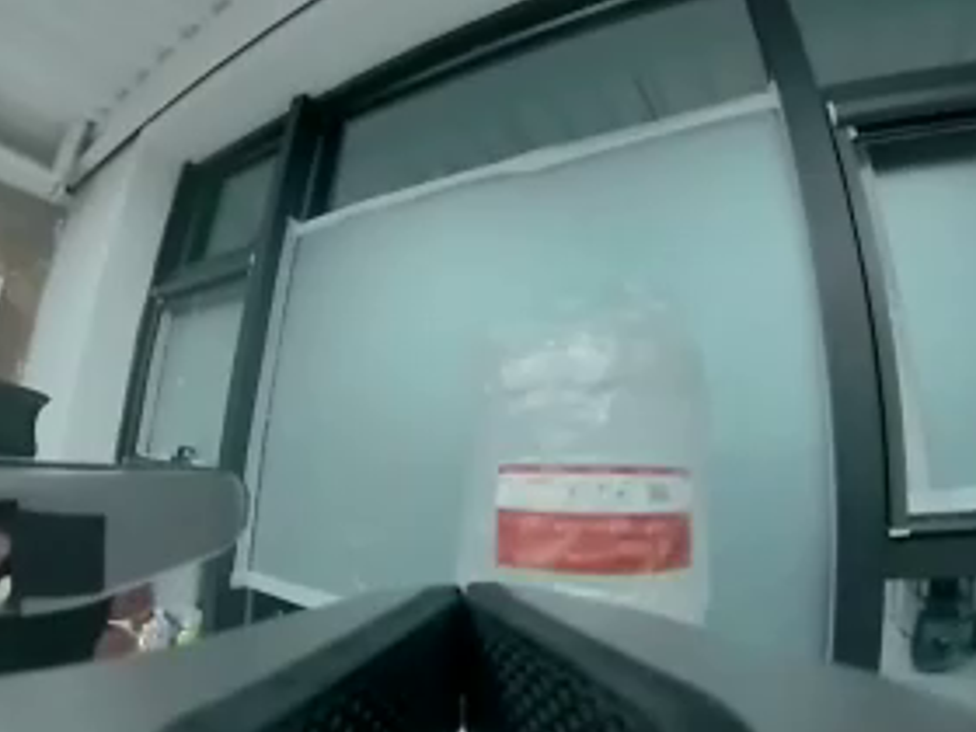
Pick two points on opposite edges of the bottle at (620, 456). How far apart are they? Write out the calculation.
Real size ≈ 21.7 cm
Edges: (484, 432), (703, 472)
Apparent size = √((703 − 484)² + (472 − 432)²) = 223 px
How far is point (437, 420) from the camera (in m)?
1.272
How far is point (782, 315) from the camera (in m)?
0.900
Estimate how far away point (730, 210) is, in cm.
100.4
